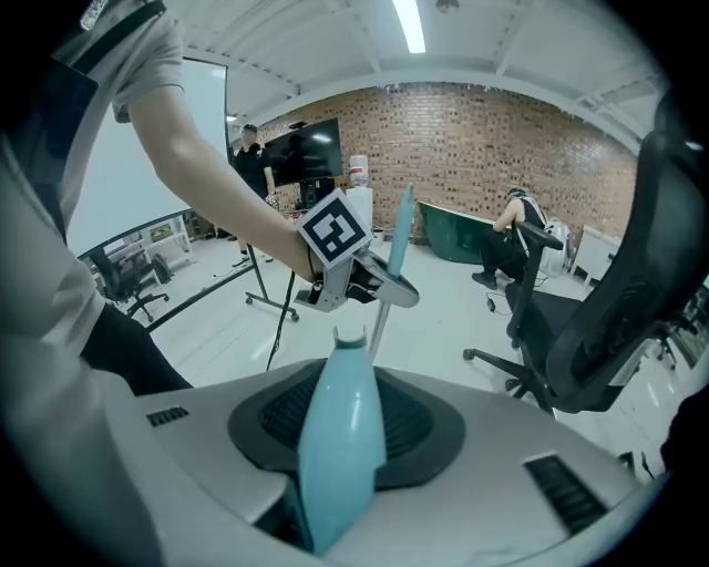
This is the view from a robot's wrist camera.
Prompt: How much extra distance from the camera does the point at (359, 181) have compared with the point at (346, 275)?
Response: 1.91 m

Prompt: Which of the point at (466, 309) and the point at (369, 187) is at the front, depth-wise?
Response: the point at (466, 309)

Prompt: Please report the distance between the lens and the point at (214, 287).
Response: 0.81 m

